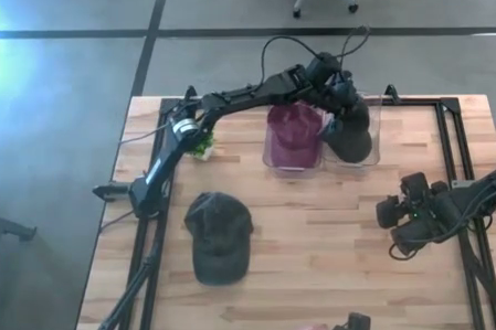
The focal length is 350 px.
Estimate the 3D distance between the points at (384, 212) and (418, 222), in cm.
9.7
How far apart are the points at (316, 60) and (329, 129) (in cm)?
18.4
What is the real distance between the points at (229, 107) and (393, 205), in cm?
43.8
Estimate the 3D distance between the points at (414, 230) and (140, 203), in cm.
67.2
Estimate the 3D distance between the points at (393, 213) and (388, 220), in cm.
2.0
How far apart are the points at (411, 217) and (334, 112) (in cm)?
32.8
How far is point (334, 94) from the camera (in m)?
0.890
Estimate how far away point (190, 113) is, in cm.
81.4
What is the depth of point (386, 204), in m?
0.821
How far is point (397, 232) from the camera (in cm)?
74.0
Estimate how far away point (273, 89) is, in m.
0.814
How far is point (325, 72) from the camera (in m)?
0.832
